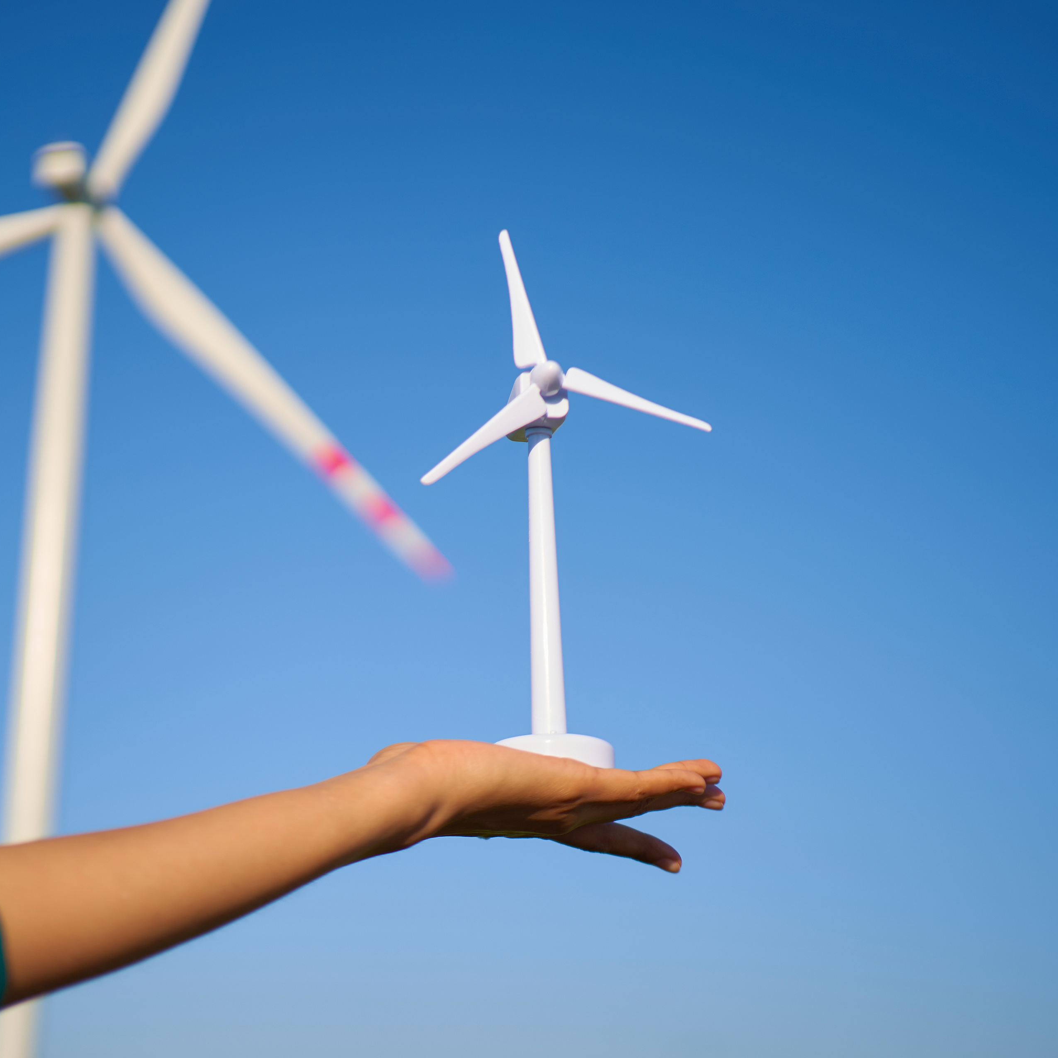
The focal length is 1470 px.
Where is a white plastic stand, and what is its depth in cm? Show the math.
Pixel: (565, 747)
Edges: (496, 743), (615, 754)
Apparent span = √((615 - 496)² + (754 - 743)²) = 120 px
True span ≈ 6.0 cm
Depth = focal length · true span / apparent span = 1470 · 6.0 / 120 = 73.5 cm
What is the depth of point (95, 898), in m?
0.19
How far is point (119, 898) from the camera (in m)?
0.19
